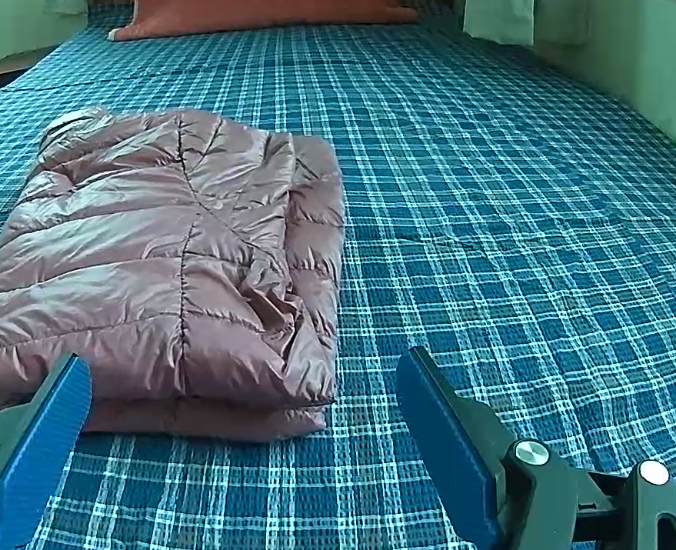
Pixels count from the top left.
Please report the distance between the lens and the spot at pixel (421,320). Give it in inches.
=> 14.4 in
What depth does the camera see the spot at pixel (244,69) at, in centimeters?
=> 95.3 cm
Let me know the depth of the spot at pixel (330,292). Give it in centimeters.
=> 30.5 cm
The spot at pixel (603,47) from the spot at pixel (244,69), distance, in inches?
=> 33.7 in
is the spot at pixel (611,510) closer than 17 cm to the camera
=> yes
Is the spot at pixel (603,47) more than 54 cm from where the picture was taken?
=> yes
